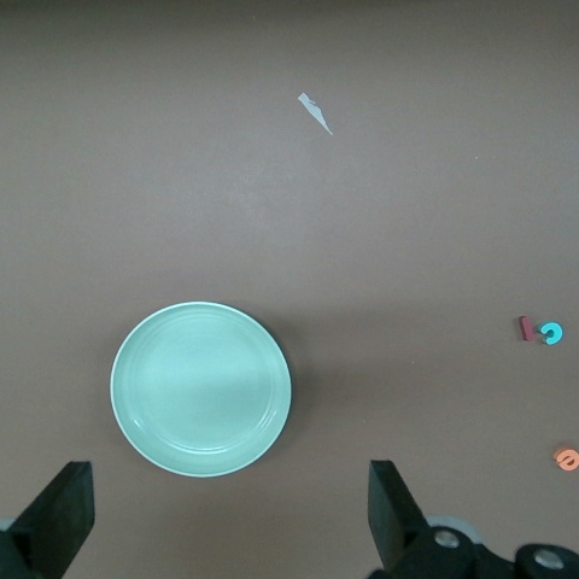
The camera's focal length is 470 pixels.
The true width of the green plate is 0.196m.
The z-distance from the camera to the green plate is 0.528m.
